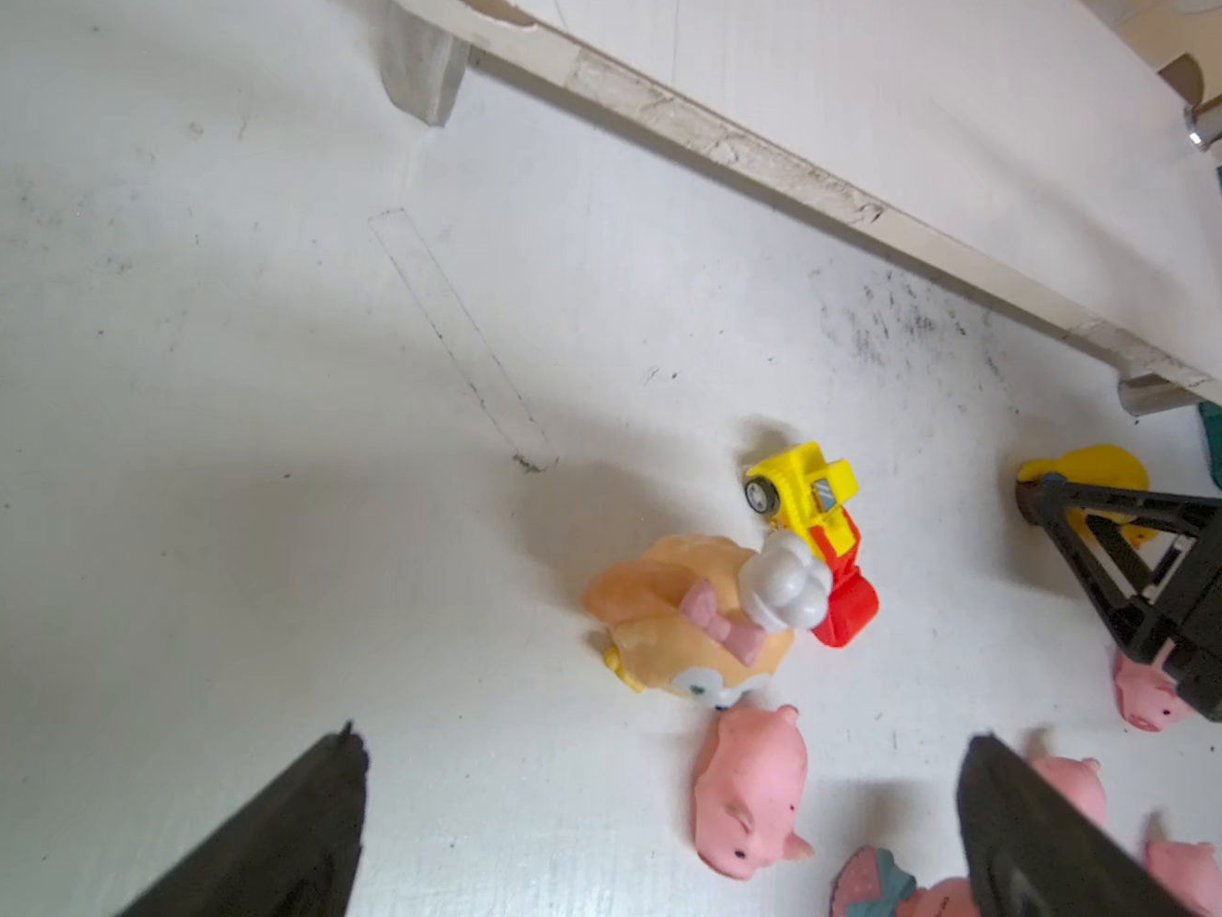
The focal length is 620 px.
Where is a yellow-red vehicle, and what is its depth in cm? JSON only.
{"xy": [798, 486], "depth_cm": 22.4}
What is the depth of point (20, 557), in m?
0.136
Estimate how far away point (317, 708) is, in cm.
15.6
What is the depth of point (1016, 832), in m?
0.080
